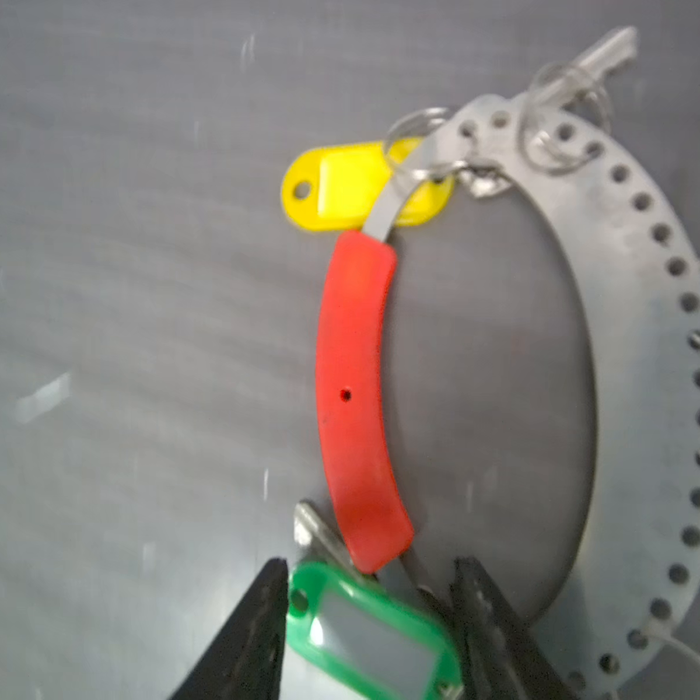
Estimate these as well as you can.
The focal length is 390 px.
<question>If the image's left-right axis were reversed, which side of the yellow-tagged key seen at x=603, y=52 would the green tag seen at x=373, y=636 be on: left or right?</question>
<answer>right</answer>
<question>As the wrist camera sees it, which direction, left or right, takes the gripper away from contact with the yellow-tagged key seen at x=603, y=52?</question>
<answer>left</answer>
